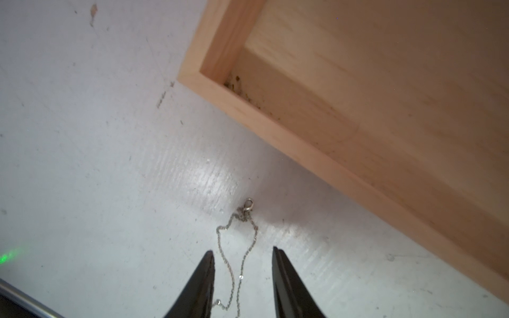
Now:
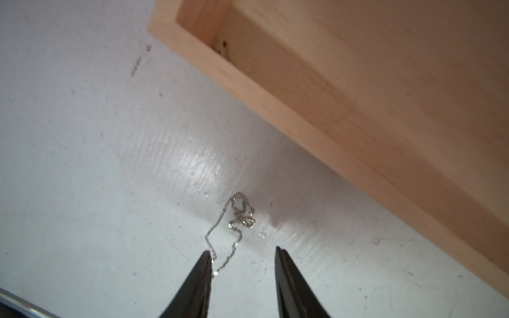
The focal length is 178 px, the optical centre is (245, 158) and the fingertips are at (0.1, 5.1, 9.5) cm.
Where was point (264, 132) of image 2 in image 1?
[274, 154]
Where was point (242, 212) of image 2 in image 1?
[255, 227]
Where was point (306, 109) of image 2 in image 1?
[313, 132]
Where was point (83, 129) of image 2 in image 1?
[115, 153]
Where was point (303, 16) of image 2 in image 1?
[306, 52]
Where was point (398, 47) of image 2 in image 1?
[396, 74]
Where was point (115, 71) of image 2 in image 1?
[144, 104]
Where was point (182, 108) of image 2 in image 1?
[200, 134]
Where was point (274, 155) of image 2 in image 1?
[284, 174]
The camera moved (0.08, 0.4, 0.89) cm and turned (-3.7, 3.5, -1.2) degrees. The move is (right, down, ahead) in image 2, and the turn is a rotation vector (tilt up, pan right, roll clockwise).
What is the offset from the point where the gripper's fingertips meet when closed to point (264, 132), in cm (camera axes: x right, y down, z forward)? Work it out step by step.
Same point in image 1: (274, 154)
Lens distortion: small, but non-square pixels can throw off triangulation
Estimated depth: about 9.8 cm
Right of the camera = (x - centre x) * depth / focal length = (264 - 245) * 9.8 / 178 = 1.0 cm
Down from the camera = (y - centre y) * depth / focal length = (132 - 158) * 9.8 / 178 = -1.4 cm
Offset = (right, down, depth) - fingertips = (1.0, -1.4, 9.8) - (0.1, 5.1, 9.5) = (0.9, -6.5, 0.3) cm
Between the fingers? no
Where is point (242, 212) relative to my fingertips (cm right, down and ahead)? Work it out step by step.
Same point in image 1: (255, 227)
Lens distortion: small
Without the rotation = (255, 227) rotated by (3.7, -3.5, 1.2) degrees = (243, 214)
Parallax in y = 214 - 212 = 2 px, too small to triangulate
Estimated depth: about 11.3 cm
Right of the camera: about -0.2 cm
Down from the camera: about 3.2 cm
Offset = (right, down, depth) - fingertips = (-0.2, 3.2, 11.3) - (0.1, 5.1, 9.5) = (-0.3, -1.9, 1.8) cm
Between the fingers? no
